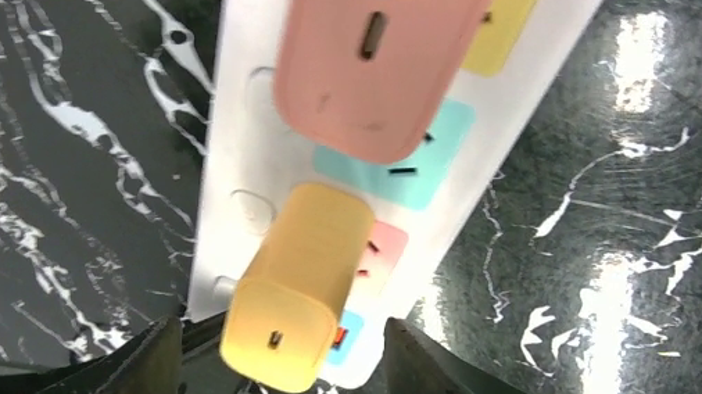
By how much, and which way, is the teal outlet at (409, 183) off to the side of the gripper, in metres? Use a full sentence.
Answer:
I need to move sideways to line up with the teal outlet at (409, 183), and the move is 0.035 metres to the right.
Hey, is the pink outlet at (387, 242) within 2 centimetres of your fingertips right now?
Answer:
no
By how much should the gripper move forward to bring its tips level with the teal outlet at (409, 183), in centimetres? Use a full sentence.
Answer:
In the pointing direction, the distance still to close between the jaws and the teal outlet at (409, 183) is 2.9 centimetres.
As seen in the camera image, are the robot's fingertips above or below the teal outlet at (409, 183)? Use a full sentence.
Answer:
The robot's fingertips appear below the teal outlet at (409, 183) in the camera image.
